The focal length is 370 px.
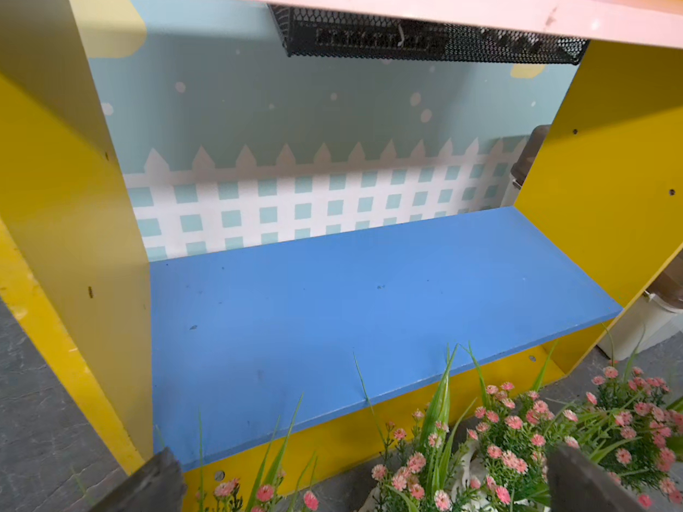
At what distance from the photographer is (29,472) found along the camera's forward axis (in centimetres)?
36.2

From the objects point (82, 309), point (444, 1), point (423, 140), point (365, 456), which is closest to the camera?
point (444, 1)

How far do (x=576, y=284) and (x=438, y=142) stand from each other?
1.143 feet

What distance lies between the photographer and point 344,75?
54.0 cm

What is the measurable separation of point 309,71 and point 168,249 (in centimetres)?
34.2

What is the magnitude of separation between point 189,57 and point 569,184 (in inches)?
19.52

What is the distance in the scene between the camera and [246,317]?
34.2 centimetres

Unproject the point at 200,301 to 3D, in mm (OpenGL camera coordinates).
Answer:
(-131, -41, -350)

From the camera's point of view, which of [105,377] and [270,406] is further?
[270,406]

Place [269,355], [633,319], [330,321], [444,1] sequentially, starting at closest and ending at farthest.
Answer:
[444,1] → [269,355] → [330,321] → [633,319]

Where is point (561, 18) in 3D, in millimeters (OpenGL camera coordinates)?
(87, 88, -142)

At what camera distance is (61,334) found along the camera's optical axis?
0.149 meters

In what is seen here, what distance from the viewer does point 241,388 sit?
292 millimetres

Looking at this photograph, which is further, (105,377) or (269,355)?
(269,355)

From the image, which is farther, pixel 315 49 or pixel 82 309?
pixel 315 49

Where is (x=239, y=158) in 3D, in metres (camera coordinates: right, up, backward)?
(-0.150, 0.136, -0.560)

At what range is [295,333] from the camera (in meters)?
0.334

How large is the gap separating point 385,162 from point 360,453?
0.447 m

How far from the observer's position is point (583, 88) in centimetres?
42.2

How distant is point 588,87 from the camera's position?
41.6cm

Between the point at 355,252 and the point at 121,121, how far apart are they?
0.336 meters

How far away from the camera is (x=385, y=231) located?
0.459 m

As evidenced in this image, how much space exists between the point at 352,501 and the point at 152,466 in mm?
344
